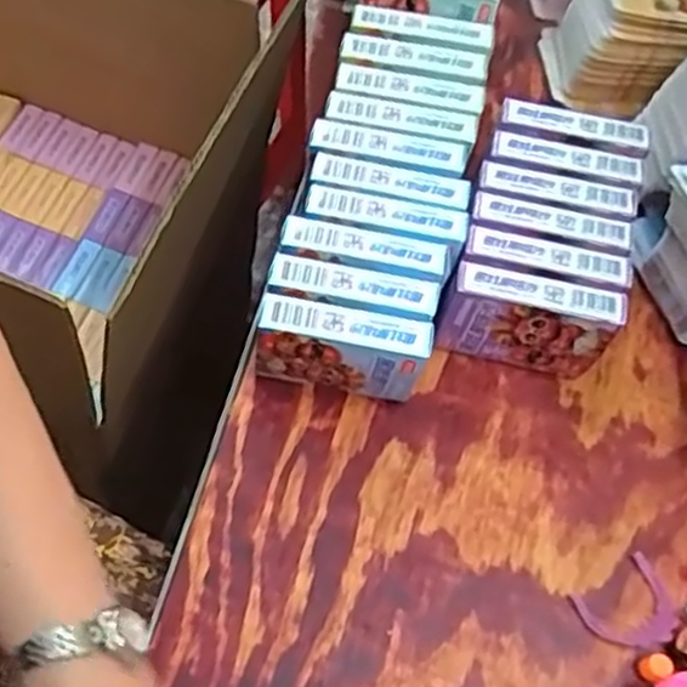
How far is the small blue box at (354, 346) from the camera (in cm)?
48.6
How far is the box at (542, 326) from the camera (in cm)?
50.0
